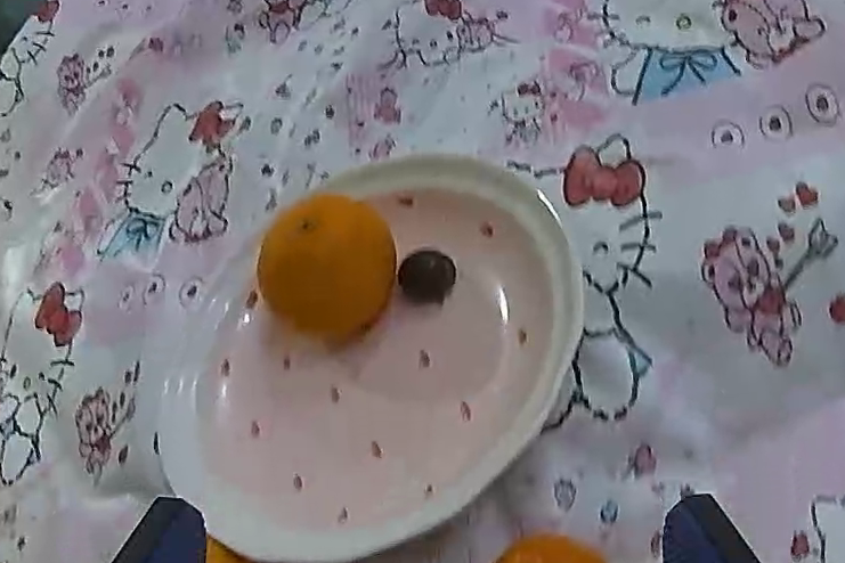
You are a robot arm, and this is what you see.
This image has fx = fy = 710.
Q: Looking at the picture, what's the actual width of the large orange at (x=325, y=255)? Use a full sentence.
A: A grasp on the large orange at (x=325, y=255) requires a jaw opening of about 2.4in.
Q: need distance the large orange at (x=325, y=255) to the pink plate at (x=313, y=456)
Use a full sentence.
A: Measured point to point, the large orange at (x=325, y=255) and the pink plate at (x=313, y=456) are 3.4in apart.
